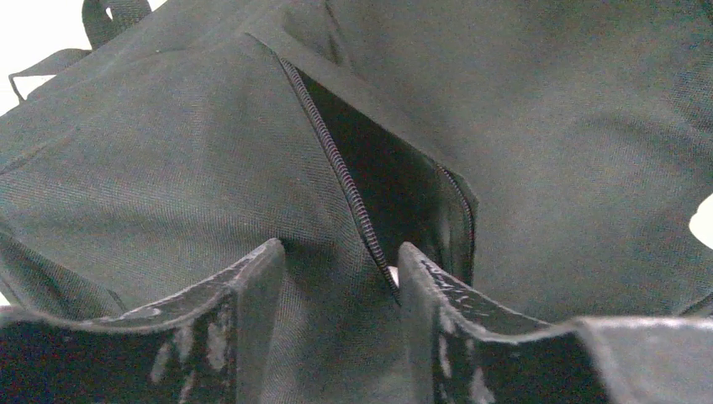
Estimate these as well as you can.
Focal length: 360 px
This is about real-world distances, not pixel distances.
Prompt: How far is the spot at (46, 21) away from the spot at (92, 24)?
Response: around 8.7 centimeters

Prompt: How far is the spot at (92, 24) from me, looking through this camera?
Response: around 25.4 centimeters

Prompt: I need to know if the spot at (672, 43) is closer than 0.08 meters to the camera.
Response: nope

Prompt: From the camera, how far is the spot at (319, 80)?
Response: around 16.9 centimeters

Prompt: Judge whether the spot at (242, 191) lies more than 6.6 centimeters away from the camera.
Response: yep

